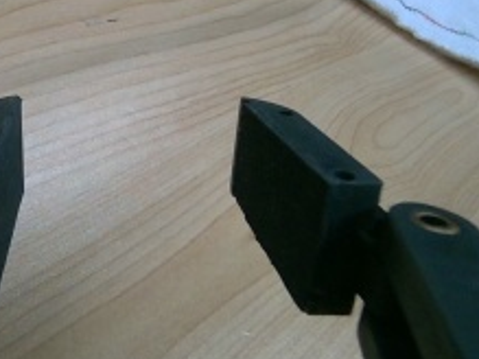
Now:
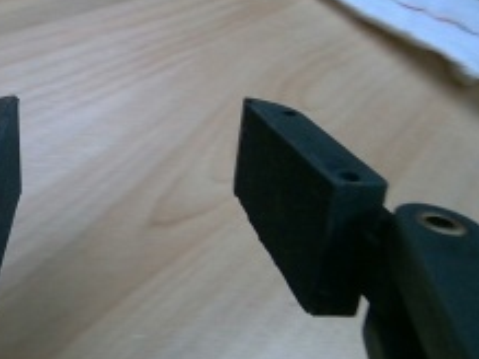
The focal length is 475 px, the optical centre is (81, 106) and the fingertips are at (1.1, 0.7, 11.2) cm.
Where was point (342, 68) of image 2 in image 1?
[413, 112]
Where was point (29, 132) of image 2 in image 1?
[139, 149]
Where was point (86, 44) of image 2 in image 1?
[185, 75]
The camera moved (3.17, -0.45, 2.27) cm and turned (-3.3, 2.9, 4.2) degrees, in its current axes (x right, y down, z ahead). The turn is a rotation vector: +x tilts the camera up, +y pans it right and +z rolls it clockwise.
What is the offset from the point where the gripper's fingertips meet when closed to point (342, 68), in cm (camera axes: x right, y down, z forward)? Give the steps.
Match in image 1: (413, 112)
Lens distortion: small
Without the rotation = (413, 112) rotated by (3.3, -2.9, -4.2) degrees = (378, 62)
Shift in x = 378 - 342 = 36 px
Pixels from centre = 378 - 81 = 297 px
Depth = (focal length * move right - pixels from centre * move ahead) / shift = (475 * 3.17 - 297 * 2.27) / 36 = (1505.75 - 674.19) / 36 = 831.56 / 36 = 23.1 cm
Right of the camera = (x - centre x) * depth / focal length = (342 - 81) * 23.1 / 475 = 12.7 cm
Down from the camera = (y - centre y) * depth / focal length = (68 - 106) * 23.1 / 475 = -1.8 cm
From the fingertips = (right, down, depth) - fingertips = (12.7, -1.8, 23.1) - (1.1, 0.7, 11.2) = (11.6, -2.5, 11.9) cm
Between the fingers? no
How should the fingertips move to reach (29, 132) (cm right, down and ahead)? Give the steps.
Match in image 1: (139, 149)
Lens distortion: small
Without the rotation = (139, 149) rotated by (3.3, -2.9, -4.2) degrees = (117, 118)
Shift in x = 117 - 29 = 88 px
Pixels from centre = 117 - 81 = 36 px
Depth = (focal length * move right - pixels from centre * move ahead) / shift = (475 * 3.17 - 36 * 2.27) / 88 = (1505.75 - 81.72) / 88 = 1424.03 / 88 = 16.2 cm
Right of the camera = (x - centre x) * depth / focal length = (29 - 81) * 16.2 / 475 = -1.8 cm
Down from the camera = (y - centre y) * depth / focal length = (132 - 106) * 16.2 / 475 = 0.9 cm
From the fingertips = (right, down, depth) - fingertips = (-1.8, 0.9, 16.2) - (1.1, 0.7, 11.2) = (-2.9, 0.2, 5.0) cm
Between the fingers? no
